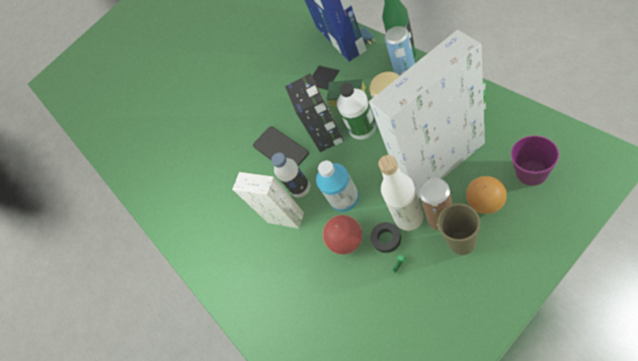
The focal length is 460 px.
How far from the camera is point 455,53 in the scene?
2.418 ft

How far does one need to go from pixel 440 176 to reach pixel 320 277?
12.97 inches

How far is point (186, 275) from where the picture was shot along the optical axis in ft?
3.497

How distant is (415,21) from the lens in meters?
2.083

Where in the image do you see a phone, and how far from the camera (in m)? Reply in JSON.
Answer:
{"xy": [280, 144], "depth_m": 1.150}

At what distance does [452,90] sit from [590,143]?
351 mm

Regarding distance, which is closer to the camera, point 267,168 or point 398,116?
point 398,116

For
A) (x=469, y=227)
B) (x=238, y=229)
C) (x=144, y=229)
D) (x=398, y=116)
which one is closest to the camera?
(x=398, y=116)

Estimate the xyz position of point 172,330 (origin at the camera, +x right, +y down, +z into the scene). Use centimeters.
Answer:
(-55.7, 57.2, 173.8)

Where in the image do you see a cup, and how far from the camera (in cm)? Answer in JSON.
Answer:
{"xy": [534, 159], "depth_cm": 91.9}

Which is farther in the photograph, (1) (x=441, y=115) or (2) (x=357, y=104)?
(2) (x=357, y=104)

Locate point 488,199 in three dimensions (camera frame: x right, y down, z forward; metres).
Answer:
(0.318, 0.035, 0.858)

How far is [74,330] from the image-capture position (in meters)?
1.884

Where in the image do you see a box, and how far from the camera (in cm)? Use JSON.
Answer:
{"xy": [435, 110], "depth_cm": 78.1}

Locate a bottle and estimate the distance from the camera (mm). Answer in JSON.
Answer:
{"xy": [290, 175], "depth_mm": 986}

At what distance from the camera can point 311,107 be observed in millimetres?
970

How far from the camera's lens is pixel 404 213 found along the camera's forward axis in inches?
34.35

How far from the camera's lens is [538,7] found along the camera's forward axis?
74.75 inches

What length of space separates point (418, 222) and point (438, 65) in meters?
0.333

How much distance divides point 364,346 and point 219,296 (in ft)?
1.129

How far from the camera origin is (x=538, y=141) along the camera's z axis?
878 millimetres
